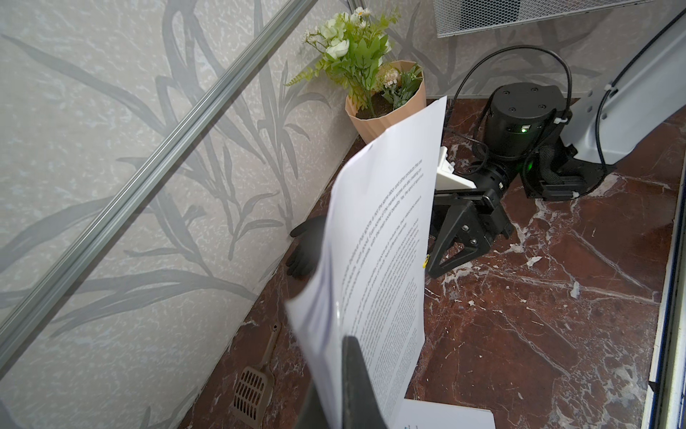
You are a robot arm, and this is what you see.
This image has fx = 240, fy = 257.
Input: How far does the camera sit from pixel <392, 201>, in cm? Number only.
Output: 10.9
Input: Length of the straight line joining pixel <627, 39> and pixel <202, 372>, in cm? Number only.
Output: 121.2
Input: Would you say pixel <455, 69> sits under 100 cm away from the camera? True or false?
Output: True
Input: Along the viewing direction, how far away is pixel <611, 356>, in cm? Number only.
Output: 34.5
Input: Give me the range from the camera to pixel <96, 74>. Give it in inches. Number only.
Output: 14.7
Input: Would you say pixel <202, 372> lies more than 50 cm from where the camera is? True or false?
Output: True
